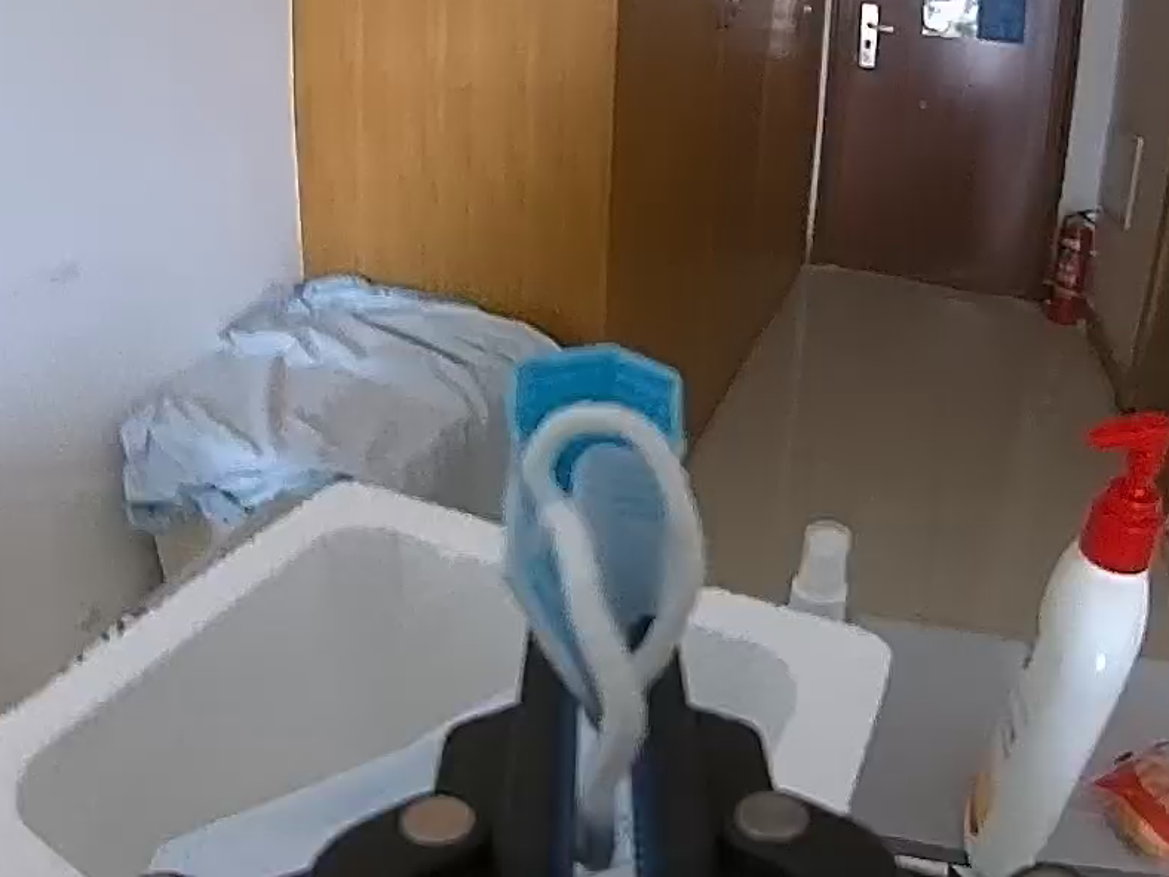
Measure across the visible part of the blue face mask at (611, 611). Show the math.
True size ≈ 4.6 cm
Edges: (576, 349), (631, 760)
Apparent size = sqrt((631 - 576)^2 + (760 - 349)^2) = 415 px
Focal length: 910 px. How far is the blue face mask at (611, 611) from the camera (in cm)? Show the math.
Distance = focal length * true size / apparent size = 910 * 4.6 / 415 = 10.1 cm
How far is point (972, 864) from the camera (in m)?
0.321
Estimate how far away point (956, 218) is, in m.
3.501
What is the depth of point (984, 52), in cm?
319.9
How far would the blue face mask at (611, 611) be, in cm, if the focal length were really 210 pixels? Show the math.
Distance = focal length * true size / apparent size = 210 * 4.6 / 415 = 2.3 cm
